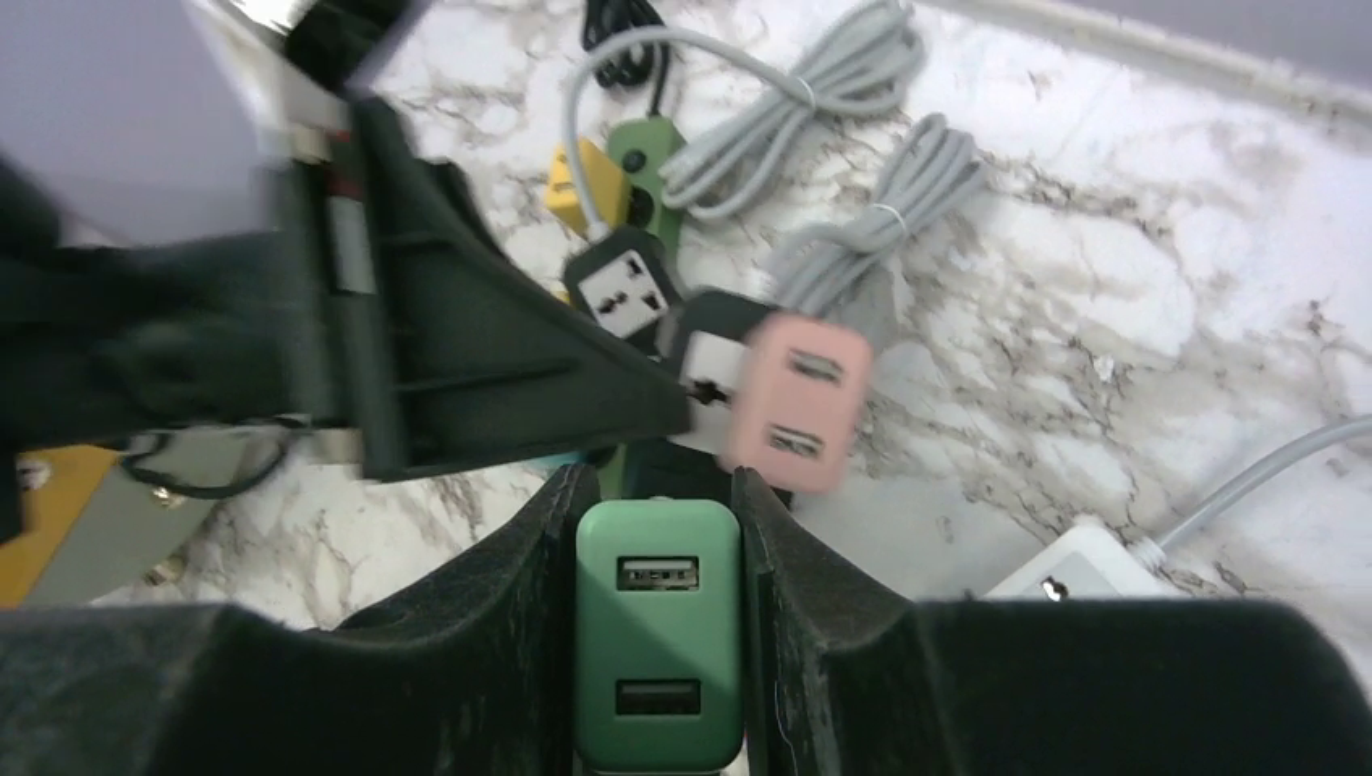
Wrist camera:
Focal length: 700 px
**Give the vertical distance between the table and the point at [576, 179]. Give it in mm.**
84mm

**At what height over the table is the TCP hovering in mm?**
218mm

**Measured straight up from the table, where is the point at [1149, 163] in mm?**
0mm

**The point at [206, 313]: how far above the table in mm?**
241mm

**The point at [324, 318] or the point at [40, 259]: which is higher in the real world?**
the point at [40, 259]

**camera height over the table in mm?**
353mm

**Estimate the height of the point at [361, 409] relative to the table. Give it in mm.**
226mm

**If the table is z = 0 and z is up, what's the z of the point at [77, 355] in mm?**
252mm

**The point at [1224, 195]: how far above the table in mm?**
0mm

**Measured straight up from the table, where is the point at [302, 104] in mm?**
252mm

